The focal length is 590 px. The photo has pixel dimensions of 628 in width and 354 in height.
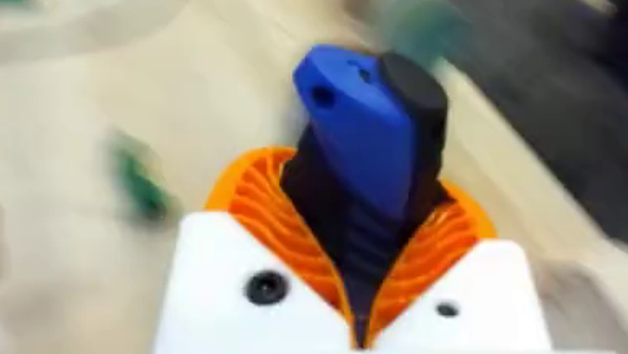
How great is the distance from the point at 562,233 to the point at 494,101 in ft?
6.29

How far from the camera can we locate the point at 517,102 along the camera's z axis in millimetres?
2498

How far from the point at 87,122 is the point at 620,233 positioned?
78.28 inches

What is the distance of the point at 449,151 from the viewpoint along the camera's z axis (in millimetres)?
707

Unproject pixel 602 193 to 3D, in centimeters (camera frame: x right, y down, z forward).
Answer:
(110.4, 6.3, 220.2)

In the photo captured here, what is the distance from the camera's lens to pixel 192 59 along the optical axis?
0.71m

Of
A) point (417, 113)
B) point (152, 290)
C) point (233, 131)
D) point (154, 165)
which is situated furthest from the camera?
point (233, 131)

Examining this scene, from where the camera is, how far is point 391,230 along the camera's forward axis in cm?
17.1

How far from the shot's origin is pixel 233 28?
30.84 inches

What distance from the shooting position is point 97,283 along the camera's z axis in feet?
1.57

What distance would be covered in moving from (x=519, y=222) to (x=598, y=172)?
6.125 ft

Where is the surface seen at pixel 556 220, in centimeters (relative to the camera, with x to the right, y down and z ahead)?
(27.8, 5.0, 66.8)

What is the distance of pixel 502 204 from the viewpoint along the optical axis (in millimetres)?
665

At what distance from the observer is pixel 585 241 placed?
65.6 centimetres

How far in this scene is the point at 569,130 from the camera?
244.1 cm

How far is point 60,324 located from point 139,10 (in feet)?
1.47

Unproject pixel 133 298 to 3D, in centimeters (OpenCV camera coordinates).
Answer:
(-14.0, 9.4, 48.0)

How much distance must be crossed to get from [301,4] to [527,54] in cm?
225.7

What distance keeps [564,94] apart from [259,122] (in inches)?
92.03

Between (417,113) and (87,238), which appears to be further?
(87,238)

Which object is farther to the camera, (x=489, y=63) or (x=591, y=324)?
(x=489, y=63)

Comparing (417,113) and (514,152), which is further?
(514,152)

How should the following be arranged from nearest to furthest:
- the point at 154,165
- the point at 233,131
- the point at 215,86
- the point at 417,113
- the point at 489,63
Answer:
1. the point at 417,113
2. the point at 154,165
3. the point at 233,131
4. the point at 215,86
5. the point at 489,63
